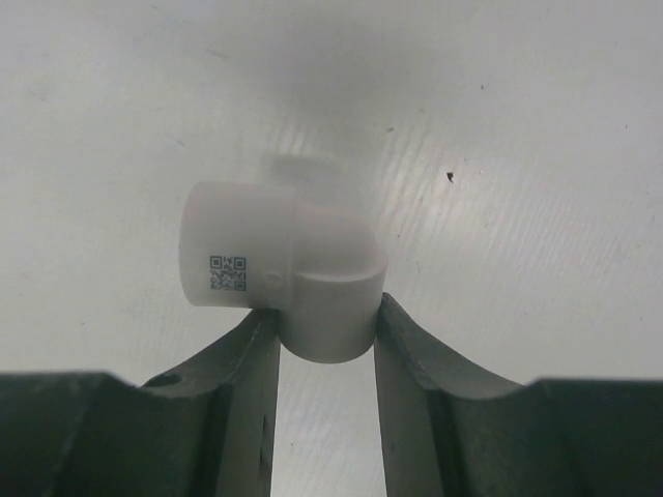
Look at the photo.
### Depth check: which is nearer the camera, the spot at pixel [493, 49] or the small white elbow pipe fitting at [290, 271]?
small white elbow pipe fitting at [290, 271]

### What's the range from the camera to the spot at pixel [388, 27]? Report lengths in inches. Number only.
7.0

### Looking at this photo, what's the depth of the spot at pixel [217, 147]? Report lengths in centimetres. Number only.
19.1

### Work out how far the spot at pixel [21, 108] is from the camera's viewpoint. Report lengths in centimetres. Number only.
18.6

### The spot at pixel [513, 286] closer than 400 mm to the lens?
yes

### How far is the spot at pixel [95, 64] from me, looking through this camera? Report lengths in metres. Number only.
0.181

